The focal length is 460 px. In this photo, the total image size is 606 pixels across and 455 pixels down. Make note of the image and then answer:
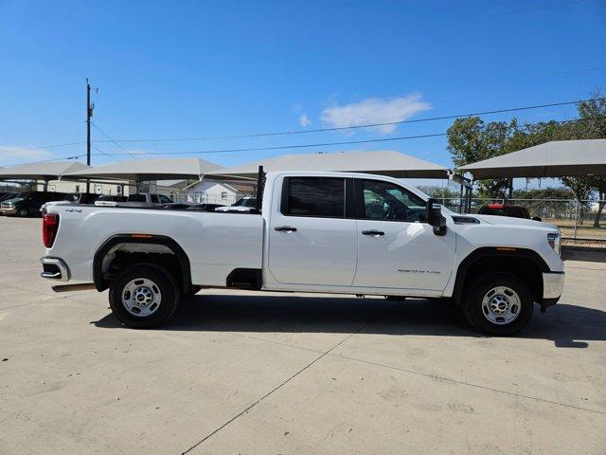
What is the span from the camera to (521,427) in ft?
11.1

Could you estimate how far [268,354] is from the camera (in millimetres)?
4805

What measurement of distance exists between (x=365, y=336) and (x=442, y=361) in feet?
3.49

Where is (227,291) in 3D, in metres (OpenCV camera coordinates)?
(-1.33, 1.13, 8.06)

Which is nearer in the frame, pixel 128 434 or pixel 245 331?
pixel 128 434

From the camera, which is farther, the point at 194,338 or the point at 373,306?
the point at 373,306

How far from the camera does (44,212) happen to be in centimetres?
557

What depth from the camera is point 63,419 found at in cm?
333

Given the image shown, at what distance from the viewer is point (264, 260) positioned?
5.46 metres

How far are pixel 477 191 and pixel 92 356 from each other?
4871cm

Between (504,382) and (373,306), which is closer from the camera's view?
(504,382)

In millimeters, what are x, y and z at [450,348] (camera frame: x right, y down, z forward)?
(1670, 1369, 5172)

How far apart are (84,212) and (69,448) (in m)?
3.14

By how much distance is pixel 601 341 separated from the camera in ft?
18.5

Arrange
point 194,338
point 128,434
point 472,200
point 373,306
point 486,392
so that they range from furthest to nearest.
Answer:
point 472,200, point 373,306, point 194,338, point 486,392, point 128,434

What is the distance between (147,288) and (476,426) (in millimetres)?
3925

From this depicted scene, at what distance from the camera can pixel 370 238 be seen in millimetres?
5449

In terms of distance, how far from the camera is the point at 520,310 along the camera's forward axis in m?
5.59

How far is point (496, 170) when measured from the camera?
18.6 metres

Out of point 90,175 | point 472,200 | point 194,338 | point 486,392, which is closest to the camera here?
point 486,392

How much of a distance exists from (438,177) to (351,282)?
54.4ft

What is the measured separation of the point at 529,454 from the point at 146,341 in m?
3.88

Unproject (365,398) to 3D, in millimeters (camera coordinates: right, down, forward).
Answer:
(525, 1426, 3803)
